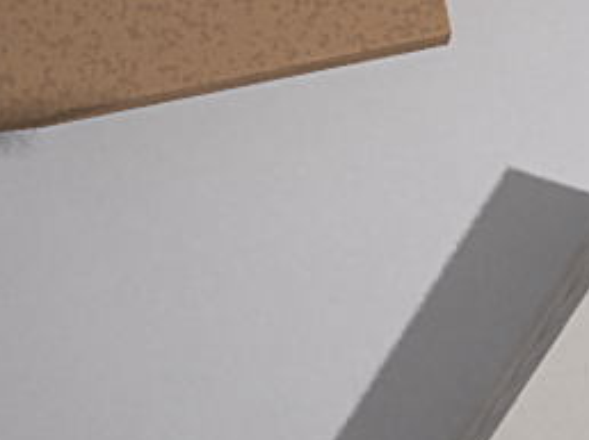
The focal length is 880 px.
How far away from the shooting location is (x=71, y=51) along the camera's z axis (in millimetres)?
200

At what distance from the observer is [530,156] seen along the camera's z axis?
0.808ft

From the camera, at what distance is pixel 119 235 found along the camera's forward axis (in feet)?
0.883

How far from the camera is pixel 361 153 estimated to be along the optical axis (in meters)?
0.254

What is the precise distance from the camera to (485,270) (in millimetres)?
253

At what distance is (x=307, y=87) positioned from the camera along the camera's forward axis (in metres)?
0.253

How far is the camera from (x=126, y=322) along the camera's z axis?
0.273 m
